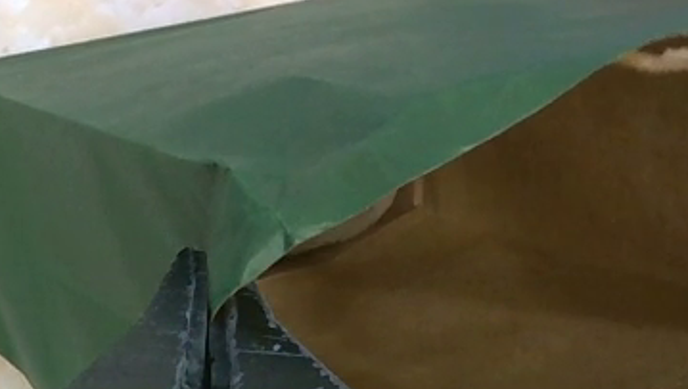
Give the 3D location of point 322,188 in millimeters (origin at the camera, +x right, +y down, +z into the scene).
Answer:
(-3, -1, 118)

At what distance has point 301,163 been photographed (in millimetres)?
121

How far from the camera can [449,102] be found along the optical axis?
134mm

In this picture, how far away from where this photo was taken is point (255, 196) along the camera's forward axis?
11.6cm

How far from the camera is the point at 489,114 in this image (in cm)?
13.7

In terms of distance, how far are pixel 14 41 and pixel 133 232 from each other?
285 millimetres

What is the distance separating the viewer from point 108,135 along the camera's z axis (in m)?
0.153

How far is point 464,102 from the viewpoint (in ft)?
0.443

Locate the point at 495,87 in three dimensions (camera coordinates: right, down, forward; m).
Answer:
(0.024, -0.017, 0.138)

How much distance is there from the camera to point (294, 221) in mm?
113

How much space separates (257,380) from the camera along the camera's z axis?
0.091 m

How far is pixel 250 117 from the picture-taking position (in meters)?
0.141

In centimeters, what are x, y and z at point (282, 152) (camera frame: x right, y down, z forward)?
(-1.0, -0.6, 12.6)
